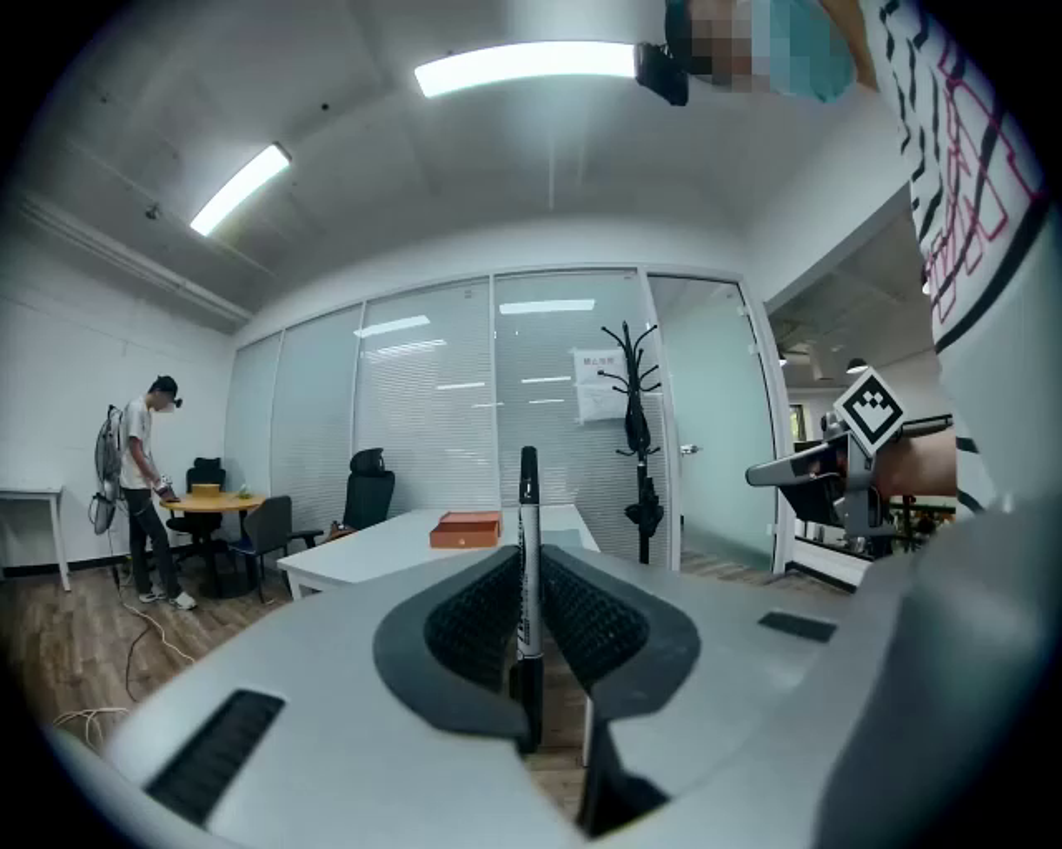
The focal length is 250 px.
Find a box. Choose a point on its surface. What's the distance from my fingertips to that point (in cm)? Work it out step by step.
Where the fingertips would meet: at (545, 539), depth ≈ 11.0 cm
Box: at (448, 538), depth ≈ 82.0 cm
Forward = object depth - fingertip depth = 82.0 - 11.0 = 71.0 cm
Right of the fingertips ≈ -28.9 cm
Down from the fingertips ≈ 34.9 cm
Distance = sqrt(forward^2 + right^2 + down^2) = sqrt(71.0^2 + (-28.9)^2 + 34.9^2) = 84.2 cm
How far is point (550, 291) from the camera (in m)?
1.666
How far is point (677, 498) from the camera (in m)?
1.440
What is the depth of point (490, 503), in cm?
152.4
